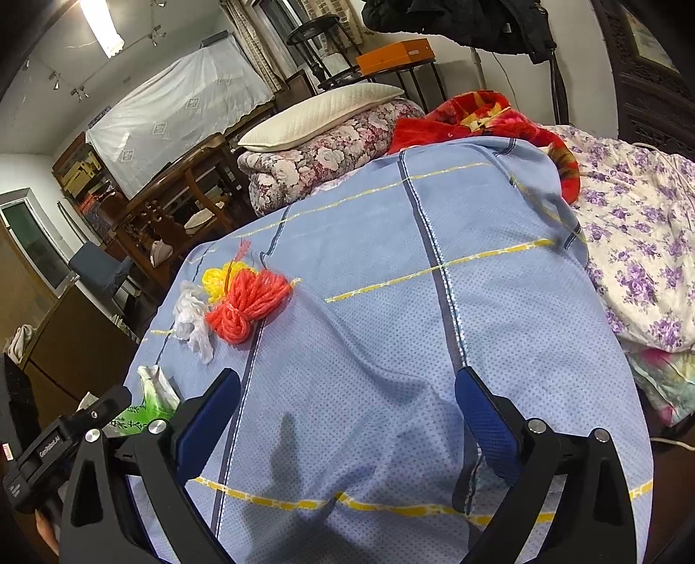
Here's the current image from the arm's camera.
The range from the camera to the point at [270, 319] is 8 in.
The range from the camera to the point at [416, 369] is 5 in.
The range from the camera to the point at [176, 108] is 74 in.
The range from the camera to the point at [433, 302] is 6 in.
